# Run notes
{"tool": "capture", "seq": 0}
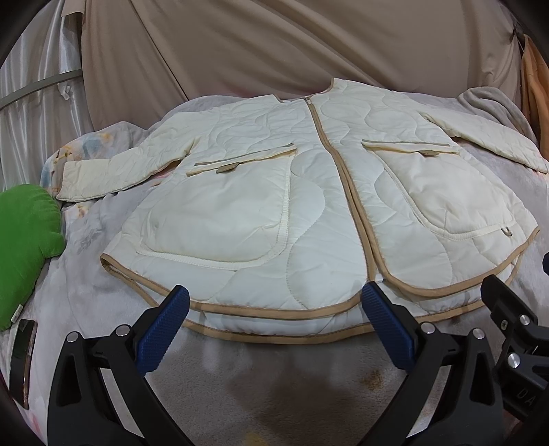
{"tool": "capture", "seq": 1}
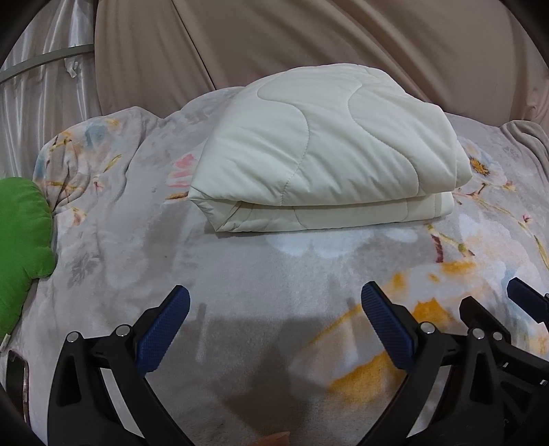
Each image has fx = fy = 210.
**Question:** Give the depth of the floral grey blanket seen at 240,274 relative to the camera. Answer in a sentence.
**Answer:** The floral grey blanket seen at 240,274 has a depth from the camera of 0.162m.

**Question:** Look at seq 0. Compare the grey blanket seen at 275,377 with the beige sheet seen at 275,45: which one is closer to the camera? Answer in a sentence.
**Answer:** Looking at the grey blanket seen at 275,377 and the beige sheet seen at 275,45, what sits nearer the lens is the grey blanket.

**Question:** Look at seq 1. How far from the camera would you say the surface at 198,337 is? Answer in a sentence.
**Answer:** The z-distance from the camera to the surface at 198,337 is 0.122m.

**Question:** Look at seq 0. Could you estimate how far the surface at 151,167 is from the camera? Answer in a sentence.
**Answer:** In camera coordinates, the surface at 151,167 has a depth of 0.389m.

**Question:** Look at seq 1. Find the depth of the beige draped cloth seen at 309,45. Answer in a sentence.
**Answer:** From where the picture was taken, the beige draped cloth seen at 309,45 is about 0.356m away.

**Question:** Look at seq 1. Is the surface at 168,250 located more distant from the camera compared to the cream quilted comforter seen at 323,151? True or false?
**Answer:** True

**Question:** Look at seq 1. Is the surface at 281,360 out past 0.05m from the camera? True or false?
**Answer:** True

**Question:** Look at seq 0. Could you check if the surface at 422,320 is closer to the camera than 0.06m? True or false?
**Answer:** False

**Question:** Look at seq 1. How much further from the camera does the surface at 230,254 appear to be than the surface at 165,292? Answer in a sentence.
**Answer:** The surface at 230,254 is more remote from the camera than the surface at 165,292 by 0.028m.

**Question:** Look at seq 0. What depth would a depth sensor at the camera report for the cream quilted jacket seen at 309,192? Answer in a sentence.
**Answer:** The camera is separated from the cream quilted jacket seen at 309,192 by 0.207m.

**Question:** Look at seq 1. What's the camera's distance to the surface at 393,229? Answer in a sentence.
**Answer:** The distance between the lens and the surface at 393,229 is 0.180m.

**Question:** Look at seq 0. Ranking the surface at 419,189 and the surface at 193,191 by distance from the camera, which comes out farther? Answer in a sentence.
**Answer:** Of the surface at 419,189 and the surface at 193,191, the one sitting further away is the surface at 193,191.

